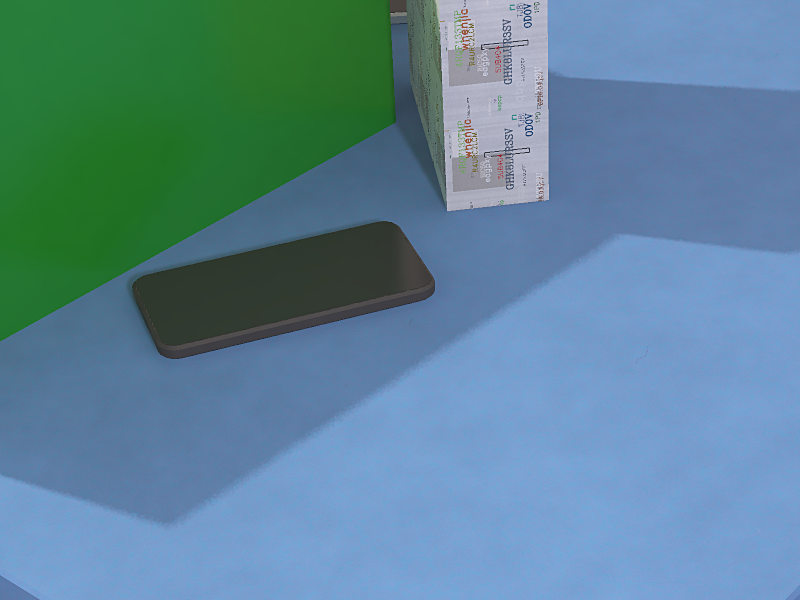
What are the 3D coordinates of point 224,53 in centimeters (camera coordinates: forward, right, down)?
(113.4, -9.2, -12.9)

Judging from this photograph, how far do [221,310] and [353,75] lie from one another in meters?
0.190

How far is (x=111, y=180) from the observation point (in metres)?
1.109

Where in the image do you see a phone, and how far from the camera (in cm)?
(281, 289), 110.8 cm

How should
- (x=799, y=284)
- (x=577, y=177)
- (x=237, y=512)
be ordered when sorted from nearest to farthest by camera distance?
(x=237, y=512)
(x=799, y=284)
(x=577, y=177)

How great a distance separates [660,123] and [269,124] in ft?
0.754

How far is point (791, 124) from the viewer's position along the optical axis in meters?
1.236

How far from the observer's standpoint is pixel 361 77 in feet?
4.005

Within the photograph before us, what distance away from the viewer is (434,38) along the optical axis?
3.747 feet

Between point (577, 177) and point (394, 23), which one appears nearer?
point (577, 177)

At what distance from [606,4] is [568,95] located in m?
0.118

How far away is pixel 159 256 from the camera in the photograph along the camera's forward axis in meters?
1.153

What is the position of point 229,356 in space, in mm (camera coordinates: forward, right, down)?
(1076, -85, 28)

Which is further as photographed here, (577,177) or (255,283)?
(577,177)

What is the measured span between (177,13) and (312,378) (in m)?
0.201

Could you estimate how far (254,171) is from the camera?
1.185 m

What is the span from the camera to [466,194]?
1.171 metres

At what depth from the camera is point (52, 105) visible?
106.1cm
